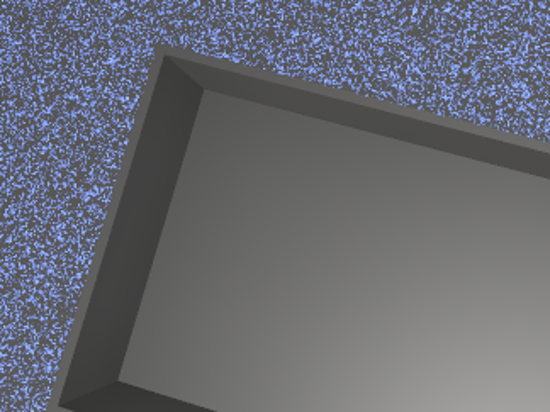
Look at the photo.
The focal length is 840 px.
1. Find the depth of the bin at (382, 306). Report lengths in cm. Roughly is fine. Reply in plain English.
In camera coordinates, the bin at (382, 306) has a depth of 37 centimetres.
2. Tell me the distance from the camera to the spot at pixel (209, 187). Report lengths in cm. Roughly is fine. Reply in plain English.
Looking through the camera, the spot at pixel (209, 187) is about 38 centimetres away.
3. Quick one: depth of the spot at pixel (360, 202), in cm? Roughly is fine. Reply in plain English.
As far as I can tell, the spot at pixel (360, 202) is 37 centimetres from the camera.
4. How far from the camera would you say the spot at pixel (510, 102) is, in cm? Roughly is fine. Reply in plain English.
Seen from the camera, the spot at pixel (510, 102) lies at a depth of 37 centimetres.
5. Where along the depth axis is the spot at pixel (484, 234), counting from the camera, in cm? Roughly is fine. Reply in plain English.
From the viewpoint of this photo, the spot at pixel (484, 234) is 36 centimetres away.
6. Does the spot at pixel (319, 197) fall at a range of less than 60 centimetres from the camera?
yes
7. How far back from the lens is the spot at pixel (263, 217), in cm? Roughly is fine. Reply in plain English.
The camera sees the spot at pixel (263, 217) at a depth of 38 centimetres.
